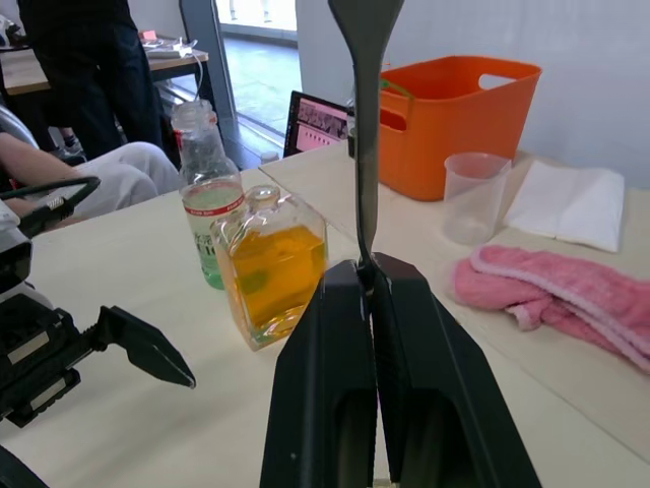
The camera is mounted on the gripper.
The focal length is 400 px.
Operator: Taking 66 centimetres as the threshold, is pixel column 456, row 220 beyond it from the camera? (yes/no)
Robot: no
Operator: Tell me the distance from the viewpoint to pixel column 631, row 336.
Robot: Pixel column 631, row 336 has a depth from the camera of 32.6 centimetres.
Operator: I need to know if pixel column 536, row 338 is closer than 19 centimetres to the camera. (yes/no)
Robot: no
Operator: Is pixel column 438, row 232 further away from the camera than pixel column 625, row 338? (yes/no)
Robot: yes
